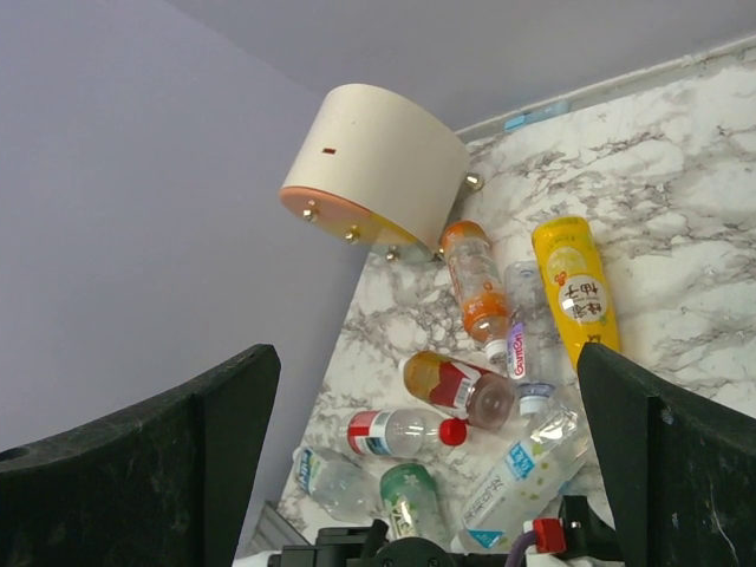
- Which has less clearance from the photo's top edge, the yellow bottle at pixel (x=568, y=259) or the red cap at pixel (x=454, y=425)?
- the yellow bottle
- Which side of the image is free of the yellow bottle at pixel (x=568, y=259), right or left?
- left
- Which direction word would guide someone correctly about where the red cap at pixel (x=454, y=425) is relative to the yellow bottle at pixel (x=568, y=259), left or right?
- left
